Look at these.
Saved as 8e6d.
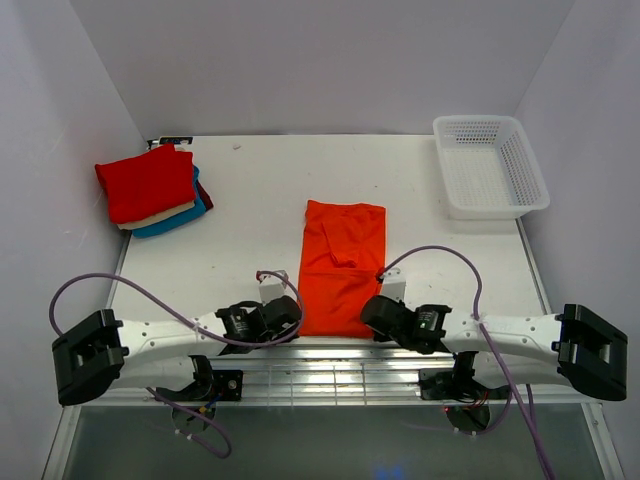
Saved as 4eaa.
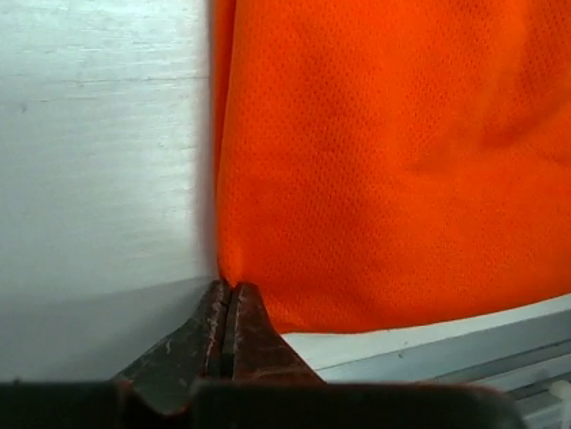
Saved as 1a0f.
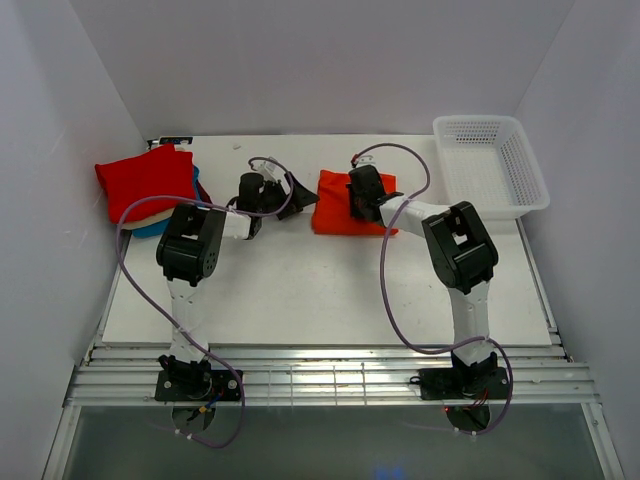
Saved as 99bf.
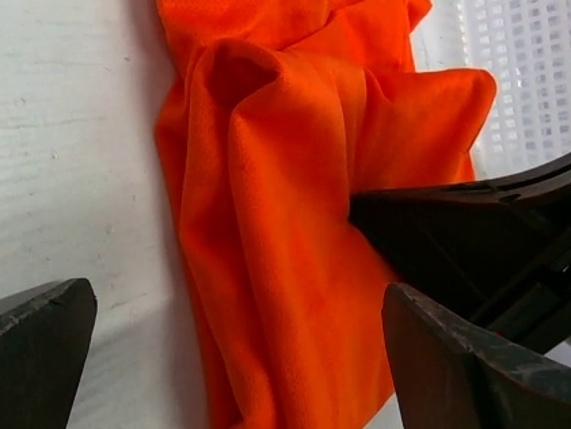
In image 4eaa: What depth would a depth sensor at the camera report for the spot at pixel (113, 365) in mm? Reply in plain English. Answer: The depth is 147 millimetres.
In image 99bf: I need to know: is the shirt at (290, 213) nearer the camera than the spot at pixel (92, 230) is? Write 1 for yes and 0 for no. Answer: 0
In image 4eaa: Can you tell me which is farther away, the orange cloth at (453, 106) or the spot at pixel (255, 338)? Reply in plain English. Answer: The orange cloth at (453, 106), I'd say.
